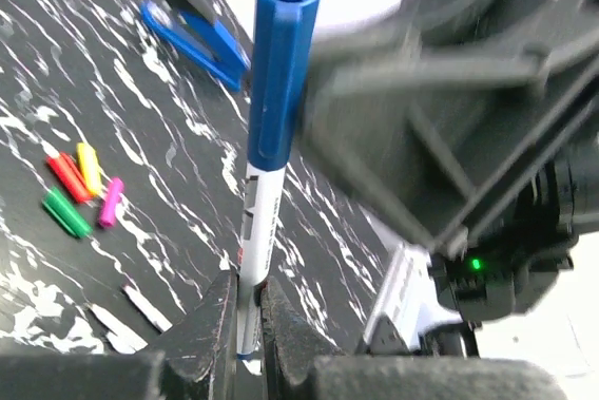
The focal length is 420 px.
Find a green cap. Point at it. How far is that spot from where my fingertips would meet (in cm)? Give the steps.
Where the fingertips would meet: pixel (249, 286), depth ≈ 14.9 cm
Green cap: pixel (56, 204), depth ≈ 30.2 cm
Ahead = object depth − fingertip depth = 30.2 − 14.9 = 15.3 cm
Right of the fingertips ≈ -14.3 cm
Down from the fingertips ≈ -4.1 cm
Distance = √(ahead² + right² + down²) = √(15.3² + (-14.3)² + (-4.1)²) = 21.3 cm
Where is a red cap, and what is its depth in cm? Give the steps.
Pixel: (63, 167)
Opposite edges: (56, 157), (88, 199)
Apparent span = √((88 − 56)² + (199 − 157)²) = 53 px
Physical span ≈ 3.9 cm
Depth = focal length × physical span / apparent span = 420 × 3.9 / 53 = 30.9 cm
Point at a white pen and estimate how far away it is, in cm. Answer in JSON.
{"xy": [152, 315], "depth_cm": 33.0}
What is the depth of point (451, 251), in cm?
14.9
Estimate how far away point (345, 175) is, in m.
0.106
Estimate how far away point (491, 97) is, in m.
0.130
